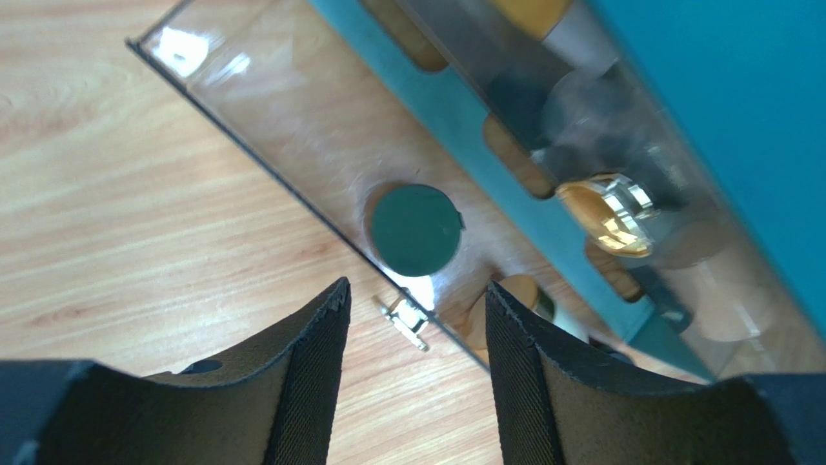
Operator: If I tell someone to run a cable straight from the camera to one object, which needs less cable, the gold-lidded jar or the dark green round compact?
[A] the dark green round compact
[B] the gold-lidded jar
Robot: B
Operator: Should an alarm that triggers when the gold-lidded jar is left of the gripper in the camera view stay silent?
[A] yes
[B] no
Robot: A
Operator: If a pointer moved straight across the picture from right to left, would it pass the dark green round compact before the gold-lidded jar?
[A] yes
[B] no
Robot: B
